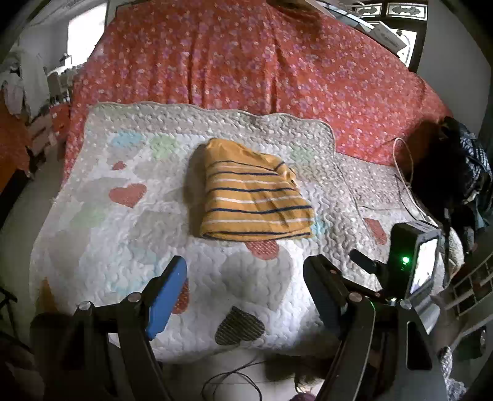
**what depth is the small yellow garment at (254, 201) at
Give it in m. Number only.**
0.327

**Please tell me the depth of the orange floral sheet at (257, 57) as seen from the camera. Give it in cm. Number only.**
41.1

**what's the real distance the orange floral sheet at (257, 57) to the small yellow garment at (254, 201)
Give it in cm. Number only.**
41.8

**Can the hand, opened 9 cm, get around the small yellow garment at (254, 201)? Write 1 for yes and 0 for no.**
0

